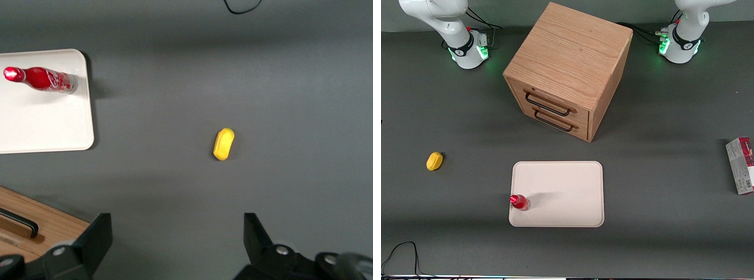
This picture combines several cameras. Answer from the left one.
> Could a parallel gripper set to 4 cm close around the coke bottle seen at <41, 78>? Yes or no?
no
> What's nearer the camera in this picture, the tray seen at <41, 123> or the coke bottle seen at <41, 78>?
the coke bottle
